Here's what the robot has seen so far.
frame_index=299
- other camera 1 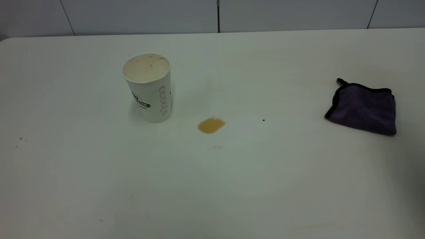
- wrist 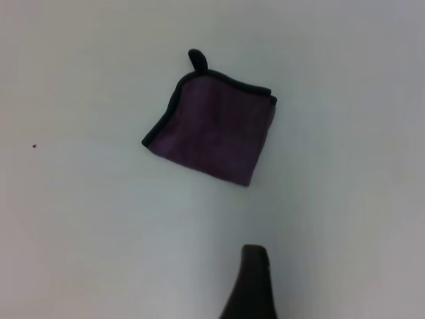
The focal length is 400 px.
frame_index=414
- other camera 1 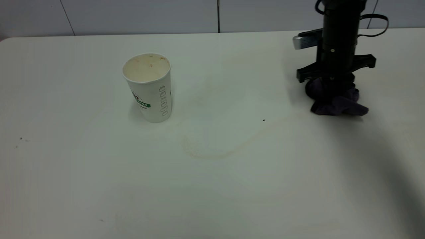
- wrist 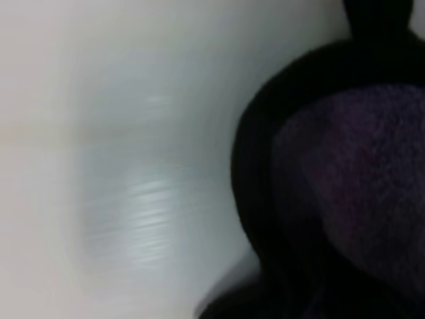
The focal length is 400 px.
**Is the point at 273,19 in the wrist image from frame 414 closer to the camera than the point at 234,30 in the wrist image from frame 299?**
yes

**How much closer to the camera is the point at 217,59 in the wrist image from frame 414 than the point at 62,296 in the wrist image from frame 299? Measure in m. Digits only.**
0.322

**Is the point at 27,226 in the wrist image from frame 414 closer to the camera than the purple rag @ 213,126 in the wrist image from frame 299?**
yes

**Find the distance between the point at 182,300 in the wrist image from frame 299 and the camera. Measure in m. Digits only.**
0.424

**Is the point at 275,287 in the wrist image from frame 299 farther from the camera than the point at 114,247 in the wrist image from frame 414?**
yes

